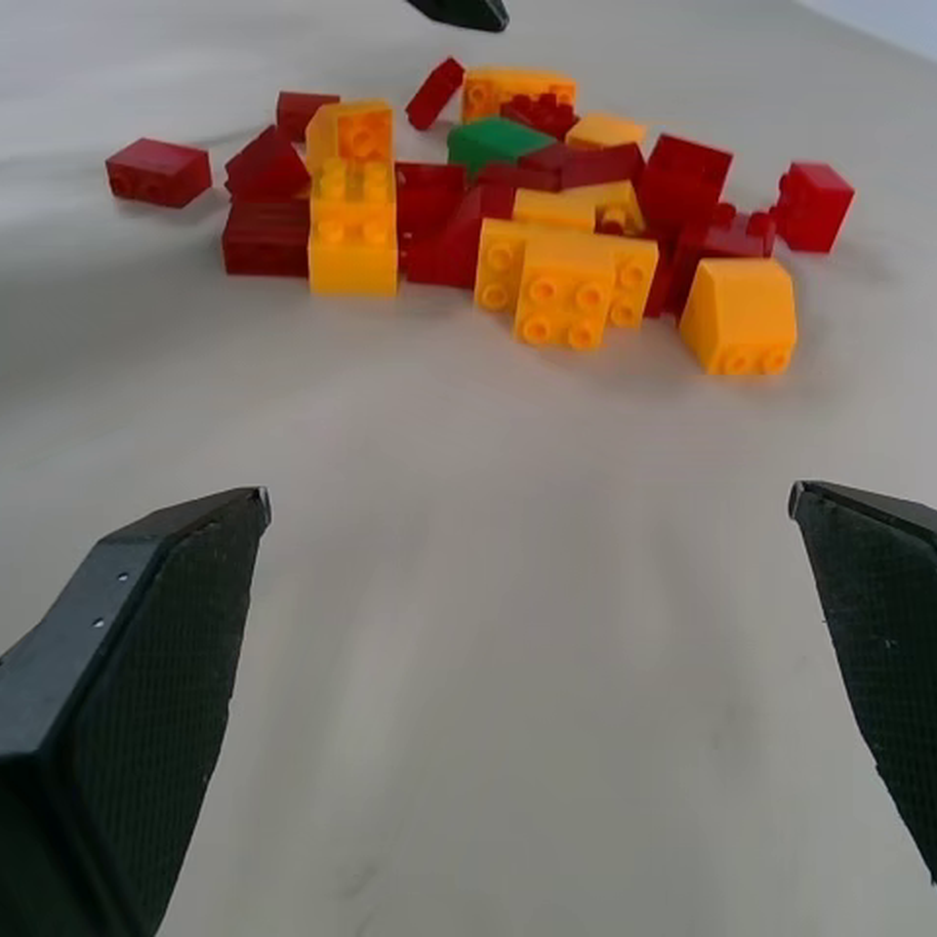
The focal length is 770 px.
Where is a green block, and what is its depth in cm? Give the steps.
Location: (500, 143)
Opposite edges: (447, 158), (527, 129)
Apparent size = √((527 - 447)² + (158 - 129)²) = 85 px
True size ≈ 3.8 cm
Distance = focal length × true size / apparent size = 770 × 3.8 / 85 = 34.4 cm
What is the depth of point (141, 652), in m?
0.065
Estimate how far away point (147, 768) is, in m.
0.066
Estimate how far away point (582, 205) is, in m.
0.288
